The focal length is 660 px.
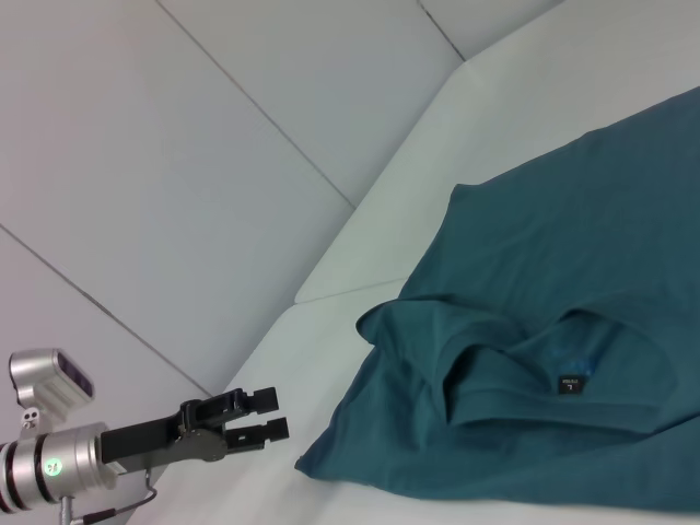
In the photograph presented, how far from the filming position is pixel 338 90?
108.9 centimetres

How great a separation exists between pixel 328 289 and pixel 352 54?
1.414 ft

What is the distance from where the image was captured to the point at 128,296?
2.992 ft

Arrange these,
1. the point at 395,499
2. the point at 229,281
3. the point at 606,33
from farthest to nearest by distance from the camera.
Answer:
the point at 229,281 → the point at 606,33 → the point at 395,499

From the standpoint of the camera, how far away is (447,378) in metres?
0.491

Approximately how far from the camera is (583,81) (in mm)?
769

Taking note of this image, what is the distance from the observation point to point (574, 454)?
38.5 centimetres

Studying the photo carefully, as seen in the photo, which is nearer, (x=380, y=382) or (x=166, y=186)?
(x=380, y=382)

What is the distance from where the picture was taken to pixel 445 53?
1201mm

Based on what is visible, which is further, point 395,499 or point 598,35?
point 598,35

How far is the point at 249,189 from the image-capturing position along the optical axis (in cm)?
100.9

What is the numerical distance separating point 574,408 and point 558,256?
0.172 m

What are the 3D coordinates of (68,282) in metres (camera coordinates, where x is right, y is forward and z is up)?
(-0.377, 0.875, -0.022)

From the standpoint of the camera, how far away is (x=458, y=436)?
1.549ft

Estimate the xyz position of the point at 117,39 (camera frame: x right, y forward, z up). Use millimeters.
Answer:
(-329, 921, 311)

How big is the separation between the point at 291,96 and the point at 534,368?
0.719m

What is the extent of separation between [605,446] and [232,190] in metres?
0.734

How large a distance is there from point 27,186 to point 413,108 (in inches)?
24.92

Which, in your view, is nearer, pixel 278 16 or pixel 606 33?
pixel 606 33

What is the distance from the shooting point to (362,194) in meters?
1.113

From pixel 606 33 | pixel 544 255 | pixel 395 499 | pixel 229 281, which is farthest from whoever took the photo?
pixel 229 281

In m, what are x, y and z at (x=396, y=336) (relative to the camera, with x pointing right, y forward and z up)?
(0.037, 0.612, -0.065)

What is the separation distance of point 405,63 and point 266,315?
0.503 m
